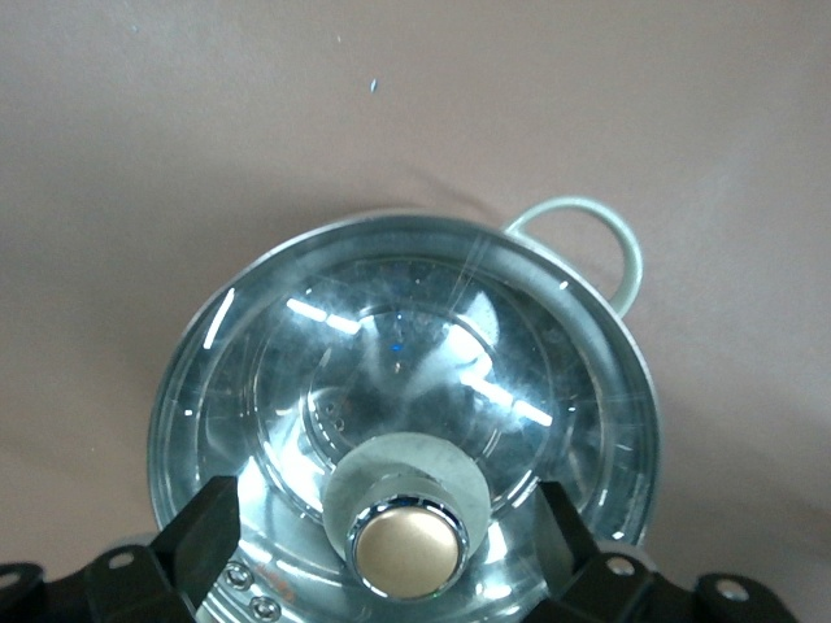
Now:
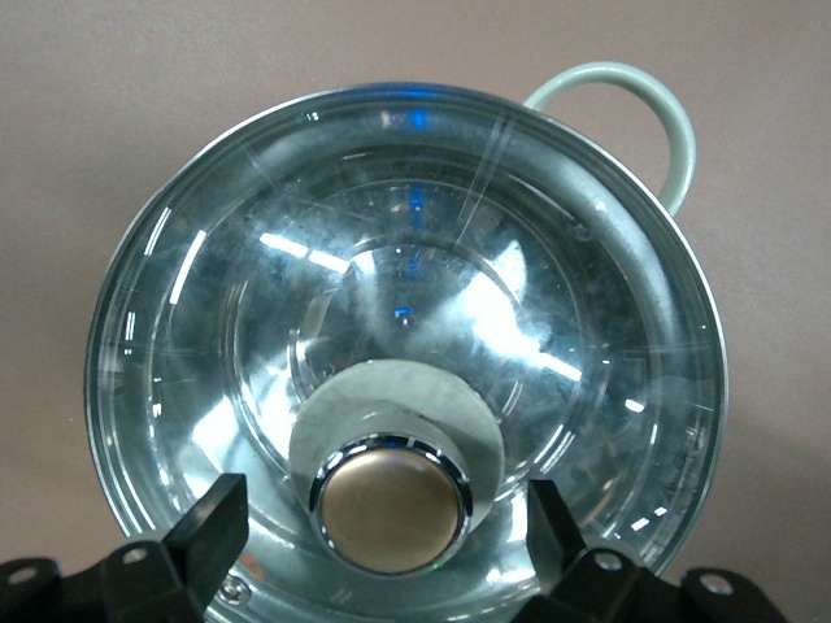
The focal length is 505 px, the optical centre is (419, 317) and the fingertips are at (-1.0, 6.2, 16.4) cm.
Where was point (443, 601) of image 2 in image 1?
[440, 616]
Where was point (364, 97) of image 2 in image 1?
[380, 222]
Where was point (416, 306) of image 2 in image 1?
[412, 363]
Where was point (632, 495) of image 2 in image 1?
[594, 521]
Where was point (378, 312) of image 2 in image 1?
[381, 367]
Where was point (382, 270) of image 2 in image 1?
[385, 332]
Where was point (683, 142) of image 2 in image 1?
[634, 260]
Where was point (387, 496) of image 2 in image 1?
[405, 542]
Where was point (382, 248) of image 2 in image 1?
[385, 313]
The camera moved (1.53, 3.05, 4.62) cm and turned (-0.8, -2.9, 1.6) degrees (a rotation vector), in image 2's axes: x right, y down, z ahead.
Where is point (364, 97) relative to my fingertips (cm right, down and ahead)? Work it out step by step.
Same point in image 1: (380, 222)
Lens distortion: small
Without the rotation = (380, 222) rotated by (0.8, 2.9, -1.6) degrees = (403, 216)
Shift in y = 216 − 97 = 119 px
Pixels from centre = 216 − 317 = -101 px
Depth = (focal length × move down − pixels from centre × move ahead) / shift = (505 × 3.05 − (-101) × 4.62) / 119 = (1540.25 − (-466.62)) / 119 = 2006.87 / 119 = 16.9 cm
Right of the camera = (x − centre x) × depth / focal length = (364 − 419) × 16.9 / 505 = -1.8 cm
Down from the camera = (y − centre y) × depth / focal length = (97 − 317) × 16.9 / 505 = -7.4 cm
From the fingertips = (right, down, depth) − fingertips = (-1.8, -7.4, 16.9) − (-1.0, 6.2, 16.4) = (-0.8, -13.6, 0.5) cm
Is that point where the fingertips would close? no
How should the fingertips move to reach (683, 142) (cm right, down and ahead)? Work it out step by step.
Same point in image 1: (634, 260)
Lens distortion: small
Without the rotation = (634, 260) rotated by (0.8, 2.9, -1.6) degrees = (663, 245)
Shift in y = 245 − 142 = 103 px
Pixels from centre = 245 − 317 = -72 px
Depth = (focal length × move down − pixels from centre × move ahead) / shift = (505 × 3.05 − (-72) × 4.62) / 103 = (1540.25 − (-332.64)) / 103 = 1872.89 / 103 = 18.2 cm
Right of the camera = (x − centre x) × depth / focal length = (683 − 419) × 18.2 / 505 = 9.5 cm
Down from the camera = (y − centre y) × depth / focal length = (142 − 317) × 18.2 / 505 = -6.3 cm
From the fingertips = (right, down, depth) − fingertips = (9.5, -6.3, 18.2) − (-1.0, 6.2, 16.4) = (10.5, -12.5, 1.8) cm
Is that point where the fingertips would close? no
